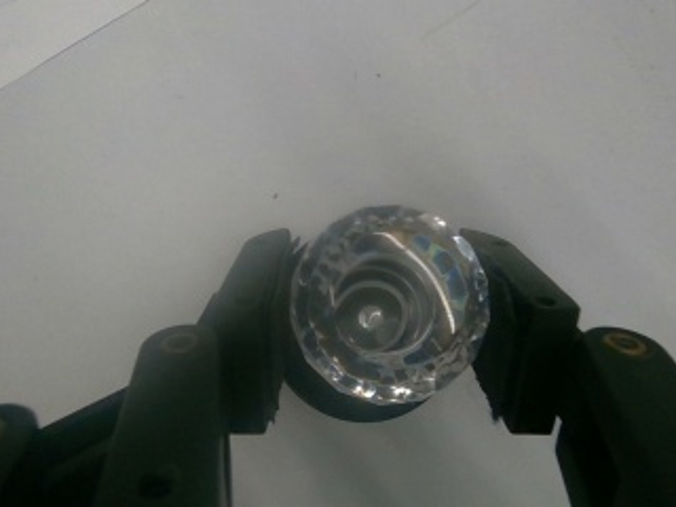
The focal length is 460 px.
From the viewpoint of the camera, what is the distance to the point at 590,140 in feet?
0.54

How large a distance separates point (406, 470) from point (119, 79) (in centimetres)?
16.3

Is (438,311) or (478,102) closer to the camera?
(438,311)

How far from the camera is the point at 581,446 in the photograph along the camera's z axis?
0.221ft

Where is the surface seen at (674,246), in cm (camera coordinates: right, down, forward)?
(11.5, -0.3, 15.6)

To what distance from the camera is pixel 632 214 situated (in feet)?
0.52

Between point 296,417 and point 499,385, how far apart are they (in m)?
0.07

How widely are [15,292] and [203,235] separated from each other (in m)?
0.06

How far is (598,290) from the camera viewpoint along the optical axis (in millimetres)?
152

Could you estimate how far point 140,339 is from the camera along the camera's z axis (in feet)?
0.47

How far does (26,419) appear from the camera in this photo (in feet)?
0.20

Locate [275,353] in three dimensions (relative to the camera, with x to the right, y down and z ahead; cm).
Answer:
(-1.1, 1.8, 8.3)

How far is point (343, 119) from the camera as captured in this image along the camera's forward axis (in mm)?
162

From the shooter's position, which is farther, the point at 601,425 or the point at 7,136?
the point at 7,136

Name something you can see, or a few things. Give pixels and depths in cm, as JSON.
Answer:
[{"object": "round stamp", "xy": [387, 307], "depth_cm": 9.2}]

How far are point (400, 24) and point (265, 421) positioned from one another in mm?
151

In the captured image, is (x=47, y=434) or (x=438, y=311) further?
(x=438, y=311)

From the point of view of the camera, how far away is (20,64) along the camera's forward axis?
16.2cm
